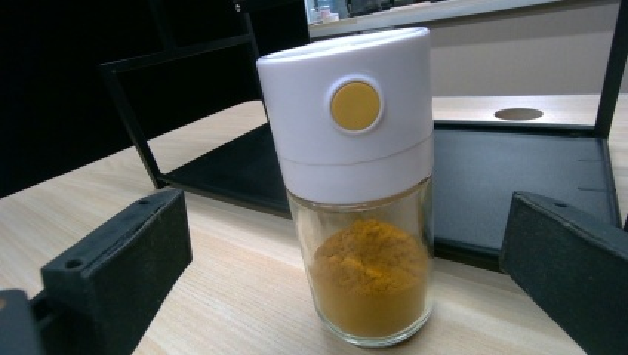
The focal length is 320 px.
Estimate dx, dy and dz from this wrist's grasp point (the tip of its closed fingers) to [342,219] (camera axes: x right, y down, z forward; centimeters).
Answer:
(0.2, 1.0, 1.1)

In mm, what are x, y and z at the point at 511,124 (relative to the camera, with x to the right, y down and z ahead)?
(218, -58, 352)

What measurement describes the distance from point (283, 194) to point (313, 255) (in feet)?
0.535

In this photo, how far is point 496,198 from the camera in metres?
0.245

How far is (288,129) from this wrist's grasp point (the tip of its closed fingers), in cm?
2.9

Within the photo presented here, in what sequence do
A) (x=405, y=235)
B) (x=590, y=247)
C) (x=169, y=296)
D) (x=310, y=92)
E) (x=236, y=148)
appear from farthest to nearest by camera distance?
1. (x=236, y=148)
2. (x=169, y=296)
3. (x=405, y=235)
4. (x=310, y=92)
5. (x=590, y=247)

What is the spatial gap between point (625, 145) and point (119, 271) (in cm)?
41.3

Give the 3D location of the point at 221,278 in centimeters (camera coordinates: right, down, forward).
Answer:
(-6.4, 7.1, 22.5)

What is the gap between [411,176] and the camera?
0.389 feet

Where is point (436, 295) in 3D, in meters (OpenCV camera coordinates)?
(0.070, 0.067, 0.182)

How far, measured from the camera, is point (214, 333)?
18.5cm

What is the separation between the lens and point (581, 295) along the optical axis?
0.068 m

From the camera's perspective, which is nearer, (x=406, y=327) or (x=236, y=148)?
(x=406, y=327)

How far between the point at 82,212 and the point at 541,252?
424 mm

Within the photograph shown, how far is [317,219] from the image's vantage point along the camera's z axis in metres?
0.128

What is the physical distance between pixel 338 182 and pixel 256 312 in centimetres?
12.0

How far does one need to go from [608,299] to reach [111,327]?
9.7 cm

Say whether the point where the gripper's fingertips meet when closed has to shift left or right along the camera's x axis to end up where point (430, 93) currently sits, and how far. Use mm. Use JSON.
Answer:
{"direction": "right", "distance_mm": 34}

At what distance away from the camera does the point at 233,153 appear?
43.0 centimetres

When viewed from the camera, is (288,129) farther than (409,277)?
No

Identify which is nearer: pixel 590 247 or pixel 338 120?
pixel 590 247

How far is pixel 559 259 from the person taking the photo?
0.072m

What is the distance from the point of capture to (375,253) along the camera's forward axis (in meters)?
0.130

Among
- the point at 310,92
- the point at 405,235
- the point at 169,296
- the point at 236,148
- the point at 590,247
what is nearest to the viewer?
the point at 590,247

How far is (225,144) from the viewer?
1.540 feet

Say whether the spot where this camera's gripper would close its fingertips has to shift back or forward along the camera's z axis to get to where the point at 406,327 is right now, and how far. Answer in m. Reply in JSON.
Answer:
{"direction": "forward", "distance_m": 0.040}
